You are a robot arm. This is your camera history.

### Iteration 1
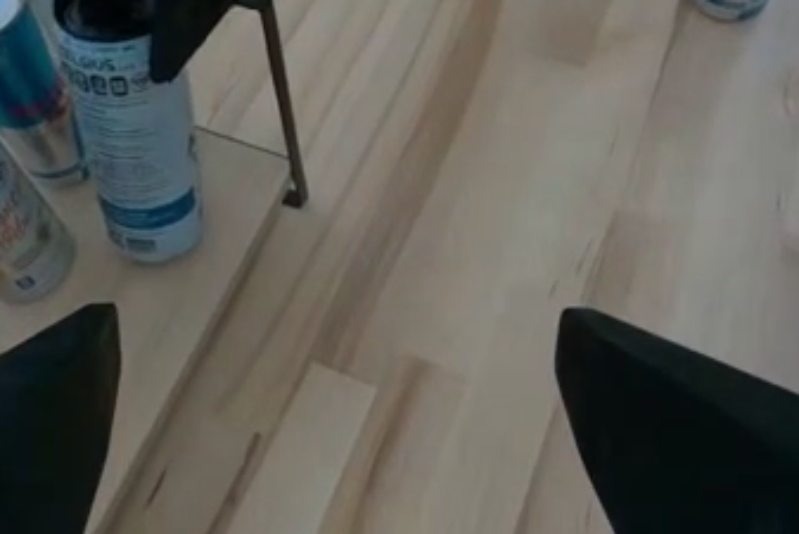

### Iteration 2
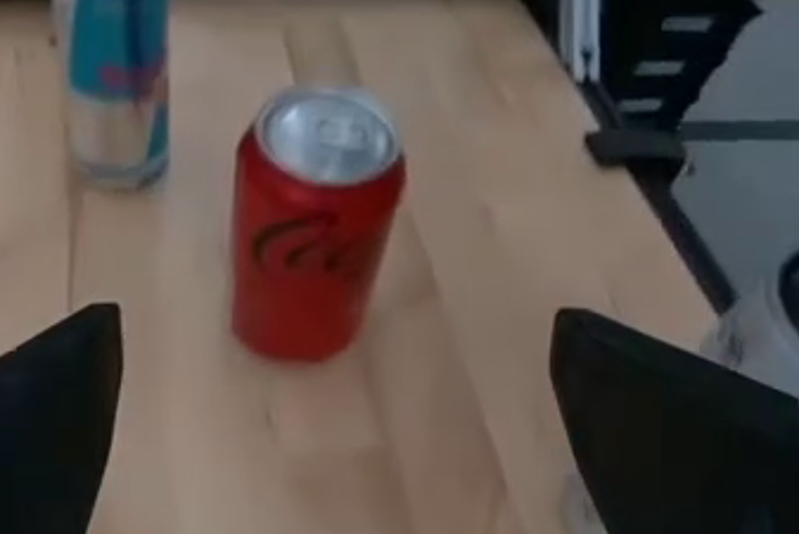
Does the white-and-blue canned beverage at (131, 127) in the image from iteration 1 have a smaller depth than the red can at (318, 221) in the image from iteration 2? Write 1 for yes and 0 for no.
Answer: 0
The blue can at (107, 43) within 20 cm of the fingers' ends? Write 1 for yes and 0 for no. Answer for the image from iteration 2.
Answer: 0
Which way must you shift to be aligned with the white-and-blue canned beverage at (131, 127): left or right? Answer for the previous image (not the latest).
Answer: Left
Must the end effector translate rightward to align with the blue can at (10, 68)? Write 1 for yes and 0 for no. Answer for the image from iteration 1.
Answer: 0
